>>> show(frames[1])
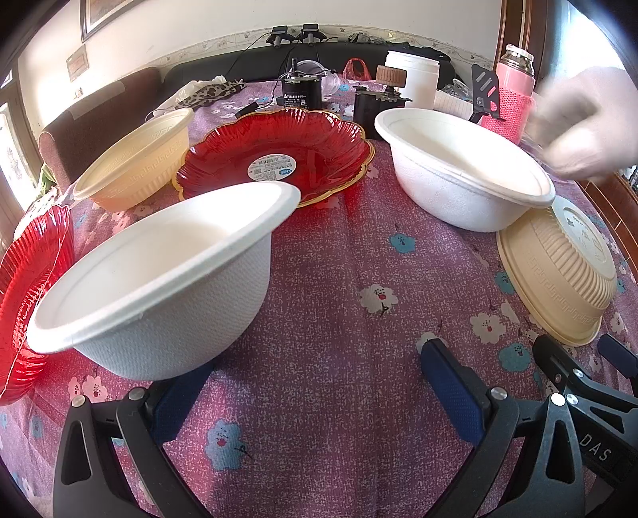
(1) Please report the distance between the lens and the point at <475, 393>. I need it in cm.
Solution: 6.4 centimetres
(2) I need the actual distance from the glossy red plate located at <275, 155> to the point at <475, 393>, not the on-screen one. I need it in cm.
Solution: 22.8 centimetres
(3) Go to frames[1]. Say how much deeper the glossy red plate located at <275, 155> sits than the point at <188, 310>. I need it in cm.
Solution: 15.4 centimetres
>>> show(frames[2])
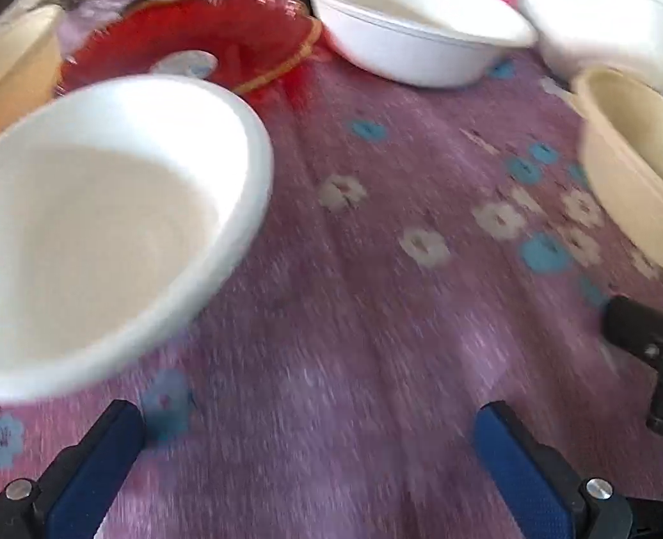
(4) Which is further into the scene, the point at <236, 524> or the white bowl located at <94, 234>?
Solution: the white bowl located at <94, 234>
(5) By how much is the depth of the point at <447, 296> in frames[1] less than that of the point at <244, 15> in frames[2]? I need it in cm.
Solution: 9.9 centimetres
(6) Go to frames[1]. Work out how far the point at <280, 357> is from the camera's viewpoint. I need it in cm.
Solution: 10.6 centimetres
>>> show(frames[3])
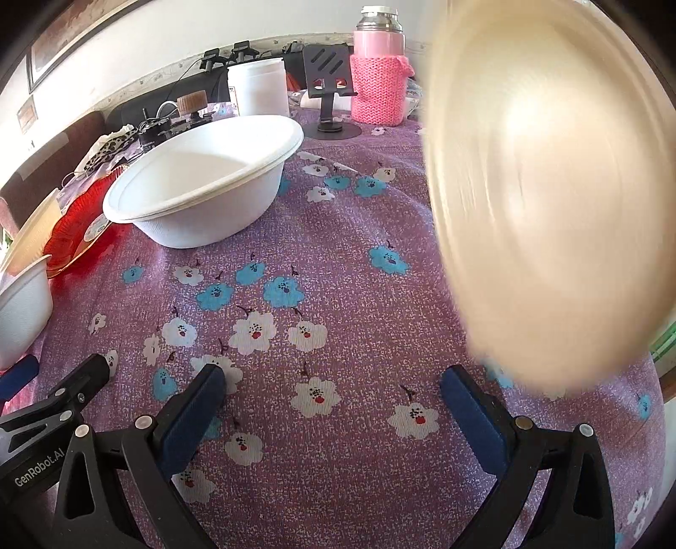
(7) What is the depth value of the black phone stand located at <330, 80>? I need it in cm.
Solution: 24.2 centimetres
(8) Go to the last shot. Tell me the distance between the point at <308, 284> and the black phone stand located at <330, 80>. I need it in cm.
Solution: 27.5 centimetres
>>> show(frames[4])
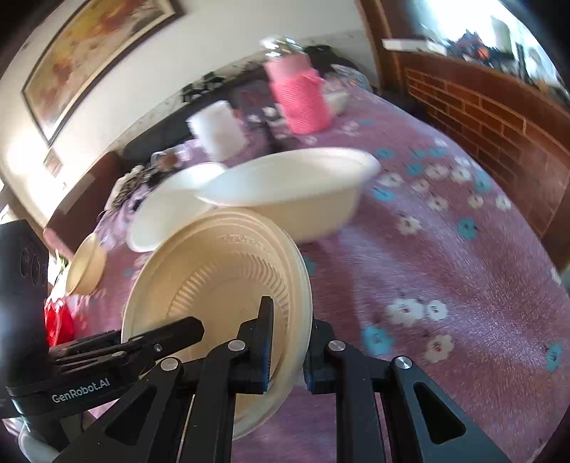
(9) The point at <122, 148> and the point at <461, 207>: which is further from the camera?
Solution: the point at <122, 148>
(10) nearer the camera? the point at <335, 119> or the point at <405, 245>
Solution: the point at <405, 245>
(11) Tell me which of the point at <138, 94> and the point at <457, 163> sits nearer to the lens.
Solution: the point at <457, 163>
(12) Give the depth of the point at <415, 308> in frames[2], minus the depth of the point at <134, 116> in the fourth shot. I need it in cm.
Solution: -113.3 centimetres
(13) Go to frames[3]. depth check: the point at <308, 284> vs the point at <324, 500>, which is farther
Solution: the point at <308, 284>
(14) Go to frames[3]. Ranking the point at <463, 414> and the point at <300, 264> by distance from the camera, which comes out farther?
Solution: the point at <300, 264>
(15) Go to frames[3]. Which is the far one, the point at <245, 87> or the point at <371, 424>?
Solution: the point at <245, 87>
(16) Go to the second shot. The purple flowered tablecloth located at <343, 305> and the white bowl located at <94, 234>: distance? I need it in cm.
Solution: 9.4 centimetres
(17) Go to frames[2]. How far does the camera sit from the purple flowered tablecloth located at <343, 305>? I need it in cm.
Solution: 12.7 centimetres
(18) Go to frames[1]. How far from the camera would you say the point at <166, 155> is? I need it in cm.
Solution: 15.2 centimetres
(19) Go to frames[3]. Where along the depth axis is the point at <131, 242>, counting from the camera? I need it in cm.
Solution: 16.7 centimetres
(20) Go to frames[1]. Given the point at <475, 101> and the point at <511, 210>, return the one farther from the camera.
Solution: the point at <475, 101>
